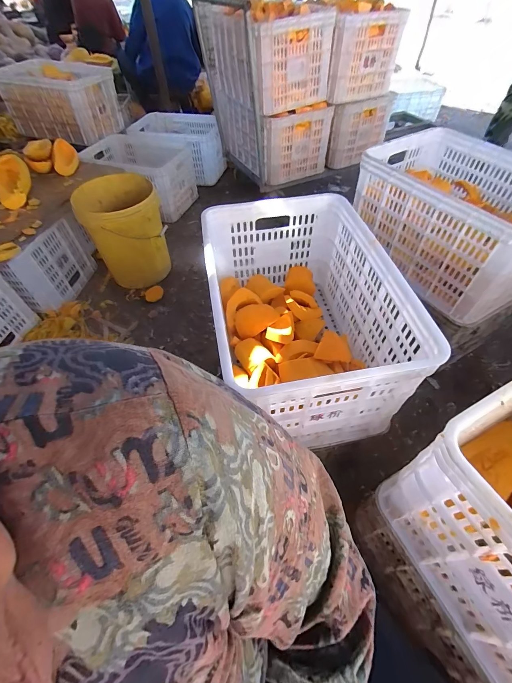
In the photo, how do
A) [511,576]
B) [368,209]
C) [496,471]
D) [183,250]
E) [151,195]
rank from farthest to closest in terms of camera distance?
[183,250], [151,195], [368,209], [496,471], [511,576]

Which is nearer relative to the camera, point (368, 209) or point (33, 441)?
point (33, 441)

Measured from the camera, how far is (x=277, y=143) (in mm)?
1384

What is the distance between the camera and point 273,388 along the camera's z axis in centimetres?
44.9

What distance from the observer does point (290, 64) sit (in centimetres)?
119.0

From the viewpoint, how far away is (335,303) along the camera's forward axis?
88.0 cm

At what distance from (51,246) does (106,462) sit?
4.371 feet

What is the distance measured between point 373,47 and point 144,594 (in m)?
1.810

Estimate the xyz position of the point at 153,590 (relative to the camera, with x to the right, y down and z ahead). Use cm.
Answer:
(-4.3, 10.6, 13.3)

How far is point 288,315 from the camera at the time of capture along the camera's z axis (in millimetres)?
810

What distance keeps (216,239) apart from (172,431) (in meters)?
0.724

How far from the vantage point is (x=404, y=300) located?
1.927 ft

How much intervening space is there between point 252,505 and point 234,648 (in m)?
0.144

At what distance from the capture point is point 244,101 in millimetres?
1320

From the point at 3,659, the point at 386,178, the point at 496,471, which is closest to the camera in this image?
the point at 3,659

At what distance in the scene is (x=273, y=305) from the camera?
0.879 metres

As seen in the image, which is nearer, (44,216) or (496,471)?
(496,471)

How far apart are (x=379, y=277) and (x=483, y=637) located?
593 mm

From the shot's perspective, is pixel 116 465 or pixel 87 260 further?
pixel 87 260

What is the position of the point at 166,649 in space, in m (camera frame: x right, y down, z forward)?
(-0.043, 0.146, 0.150)

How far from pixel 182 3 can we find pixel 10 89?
3.543ft

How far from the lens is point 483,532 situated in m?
0.373

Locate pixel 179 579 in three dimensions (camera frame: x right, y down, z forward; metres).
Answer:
(-0.034, 0.107, 0.141)
